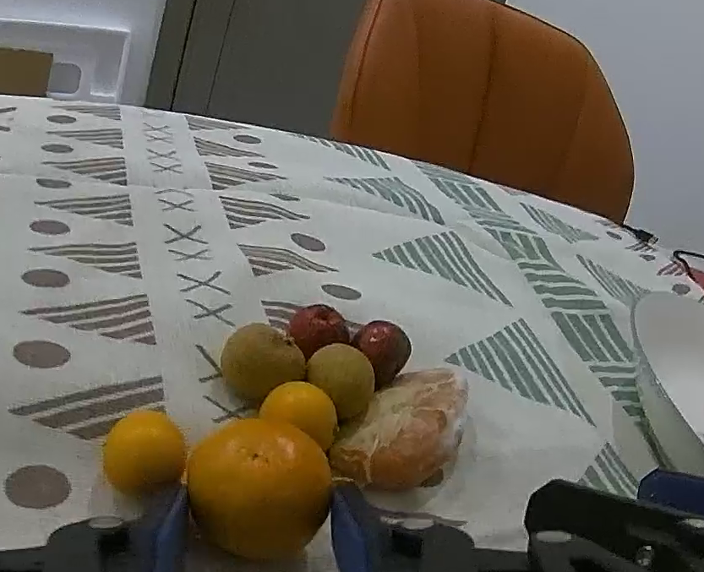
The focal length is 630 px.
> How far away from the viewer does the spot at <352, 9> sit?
Around 157.7 cm.
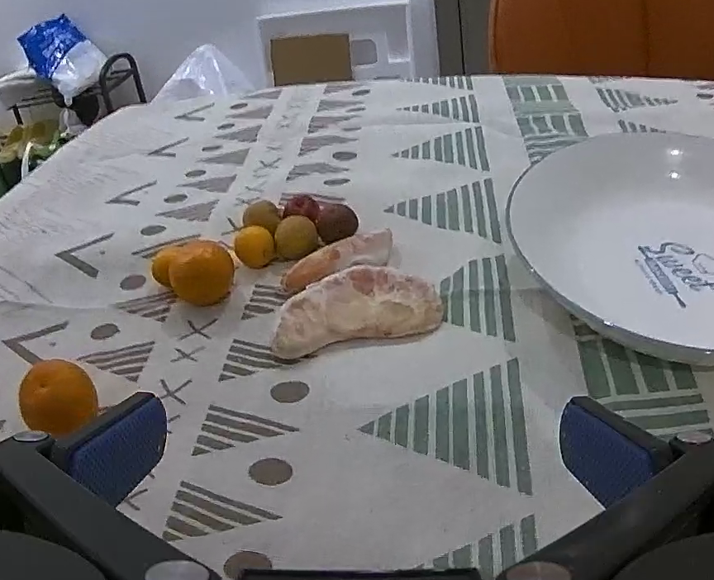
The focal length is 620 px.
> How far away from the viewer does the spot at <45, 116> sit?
Around 196.4 cm.
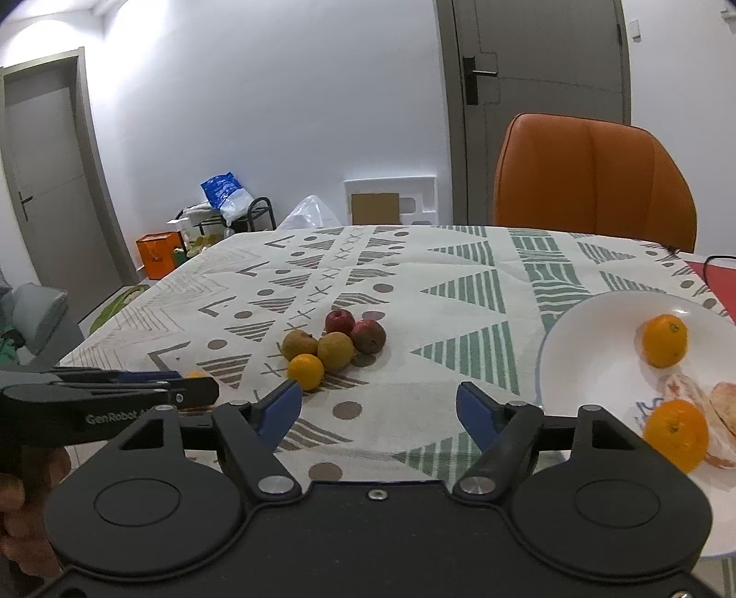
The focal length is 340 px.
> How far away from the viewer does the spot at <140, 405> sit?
Around 12.7 cm.
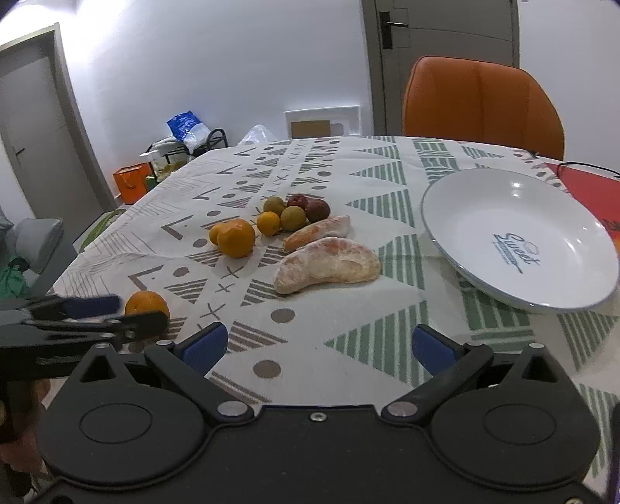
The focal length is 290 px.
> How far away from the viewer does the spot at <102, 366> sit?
Around 6.8 cm.
